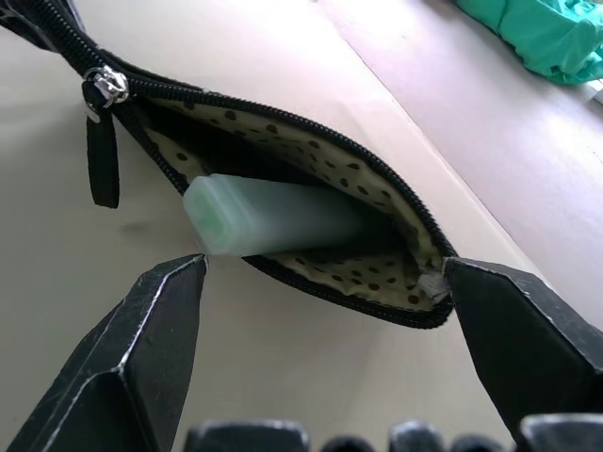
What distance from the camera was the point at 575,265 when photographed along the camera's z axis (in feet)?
0.827

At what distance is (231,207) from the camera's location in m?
0.128

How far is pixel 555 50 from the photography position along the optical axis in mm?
347

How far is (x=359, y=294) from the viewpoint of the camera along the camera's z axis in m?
0.146

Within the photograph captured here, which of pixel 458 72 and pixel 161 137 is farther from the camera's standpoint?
pixel 458 72

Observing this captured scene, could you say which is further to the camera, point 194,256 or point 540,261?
point 540,261

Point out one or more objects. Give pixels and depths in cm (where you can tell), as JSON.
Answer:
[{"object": "pale green highlighter", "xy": [274, 217], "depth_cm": 13.6}, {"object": "pouch", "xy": [311, 180]}]

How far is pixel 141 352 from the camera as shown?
0.199 feet

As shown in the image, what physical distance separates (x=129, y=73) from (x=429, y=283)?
0.420 ft

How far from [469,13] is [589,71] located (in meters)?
0.133

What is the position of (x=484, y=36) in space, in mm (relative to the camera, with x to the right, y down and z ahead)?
(206, -210, 406)

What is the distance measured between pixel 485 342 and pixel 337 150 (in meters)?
0.071

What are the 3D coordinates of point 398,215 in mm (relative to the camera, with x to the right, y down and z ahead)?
(36, -4, 134)

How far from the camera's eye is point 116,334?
0.061m

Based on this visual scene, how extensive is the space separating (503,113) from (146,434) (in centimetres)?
37.4

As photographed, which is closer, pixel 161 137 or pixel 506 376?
pixel 506 376

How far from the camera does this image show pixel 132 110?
0.132 m

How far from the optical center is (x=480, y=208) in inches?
10.17
